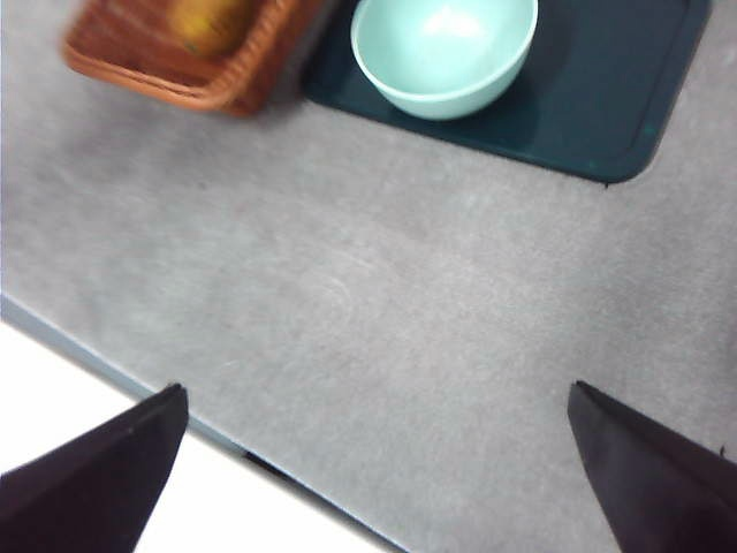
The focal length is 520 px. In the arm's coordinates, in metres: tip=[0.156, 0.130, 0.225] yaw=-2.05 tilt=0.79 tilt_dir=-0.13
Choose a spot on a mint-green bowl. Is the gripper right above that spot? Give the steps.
Mint-green bowl: pixel (441, 58)
Spot straight below the gripper: (490, 444)
Error right in the image ≈ -0.015 m
Error up in the image ≈ 0.273 m
Image right, in the arm's axes = (cos(yaw), sin(yaw)) = (cos(-2.05), sin(-2.05)) = (-0.461, -0.887)
Image up, in the arm's axes = (-sin(yaw), cos(yaw)) = (0.887, -0.461)
Move = error right × image right + error up × image up = -0.015 × (-0.461, -0.887) + 0.273 × (0.887, -0.461) = (0.249, -0.113) m
New position = tip + move = (0.156, 0.130) + (0.249, -0.113) = (0.405, 0.017) m
Distance to move = √(0.249² + (-0.113)²) = 0.273 m
Lined up (within 0.02 m)? 0.273 ≥ 0.02, so no
